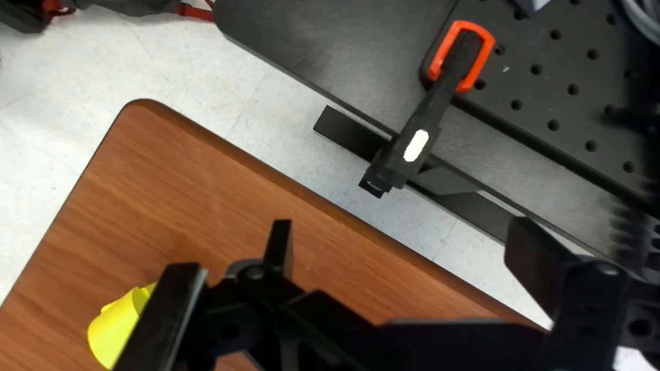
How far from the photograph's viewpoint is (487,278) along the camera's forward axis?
39.63 inches

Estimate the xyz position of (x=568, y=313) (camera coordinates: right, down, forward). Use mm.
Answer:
(54, 29, 89)

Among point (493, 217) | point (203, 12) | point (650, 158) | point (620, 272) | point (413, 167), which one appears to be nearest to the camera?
point (620, 272)

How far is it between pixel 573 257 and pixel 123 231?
0.26m

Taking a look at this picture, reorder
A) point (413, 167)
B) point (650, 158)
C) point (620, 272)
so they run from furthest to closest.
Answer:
point (650, 158) > point (413, 167) > point (620, 272)

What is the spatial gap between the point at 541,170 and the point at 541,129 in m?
0.03

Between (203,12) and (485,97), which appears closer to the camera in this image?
(485,97)

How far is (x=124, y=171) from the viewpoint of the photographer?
0.905 feet

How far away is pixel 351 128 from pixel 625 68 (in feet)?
2.77

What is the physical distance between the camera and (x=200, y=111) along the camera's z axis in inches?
44.63

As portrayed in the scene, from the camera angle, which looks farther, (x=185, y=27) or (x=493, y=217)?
(x=185, y=27)

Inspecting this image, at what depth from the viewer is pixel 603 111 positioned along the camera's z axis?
25.3cm

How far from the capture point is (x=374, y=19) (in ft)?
0.92

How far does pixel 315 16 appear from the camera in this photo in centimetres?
28.2

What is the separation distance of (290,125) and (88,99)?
0.60 m

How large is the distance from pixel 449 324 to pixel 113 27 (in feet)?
4.39

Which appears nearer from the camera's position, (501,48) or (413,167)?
(413,167)

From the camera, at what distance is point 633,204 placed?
25.6cm

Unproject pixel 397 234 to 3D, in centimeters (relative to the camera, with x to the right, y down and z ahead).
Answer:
(17.7, 12.8, 102.5)

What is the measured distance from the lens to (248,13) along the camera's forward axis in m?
0.28

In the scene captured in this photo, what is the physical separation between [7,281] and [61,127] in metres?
0.46

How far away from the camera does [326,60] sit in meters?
0.28

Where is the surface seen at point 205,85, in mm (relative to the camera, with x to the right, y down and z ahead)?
(-354, -284, 1133)
